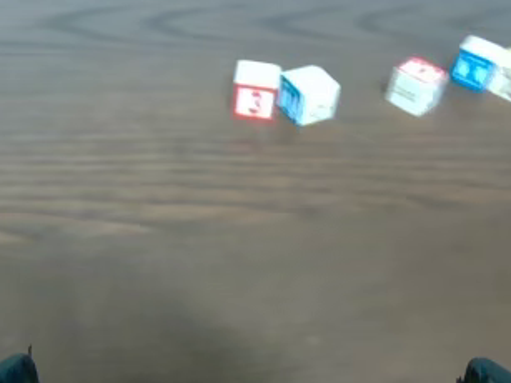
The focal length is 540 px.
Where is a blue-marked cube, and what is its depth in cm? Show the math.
Position in the image: (476, 62)
Endpoints: (468, 86), (487, 40)
Apparent span = √((487 − 468)² + (86 − 40)²) = 50 px
Actual span ≈ 4.0 cm
Depth = focal length × actual span ÷ apparent span = 540 × 4.0 ÷ 50 = 43.2 cm
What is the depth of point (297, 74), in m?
0.395
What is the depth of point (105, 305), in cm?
27.9
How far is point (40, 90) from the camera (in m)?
0.405
